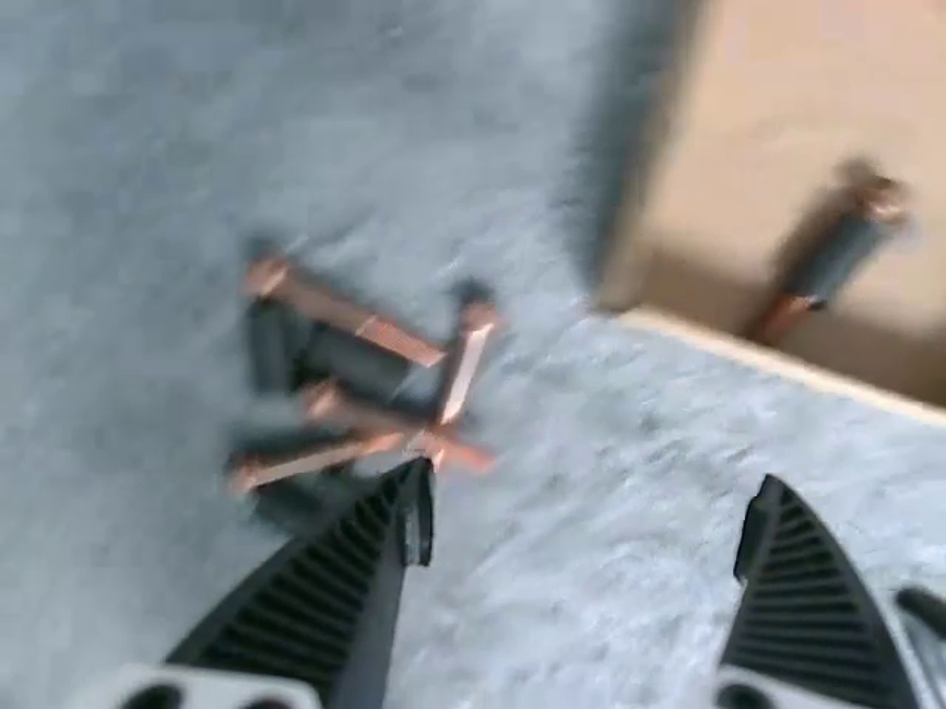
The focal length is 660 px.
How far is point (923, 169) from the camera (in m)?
0.25
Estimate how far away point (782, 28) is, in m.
0.24
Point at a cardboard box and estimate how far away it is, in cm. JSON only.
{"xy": [795, 95], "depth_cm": 24.2}
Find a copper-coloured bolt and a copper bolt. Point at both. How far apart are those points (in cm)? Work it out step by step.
Copper-coloured bolt: at (257, 471), depth ≈ 24.3 cm
Copper bolt: at (271, 276), depth ≈ 23.4 cm
Difference in the image plane ≈ 7.0 cm
Depth difference = 24.3 - 23.4 = 0.9 cm
Straight-line distance = √(difference in the image plane² + depth difference²) = √(7.0² + 0.9²) = 7.1 cm
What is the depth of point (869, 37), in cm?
24.0
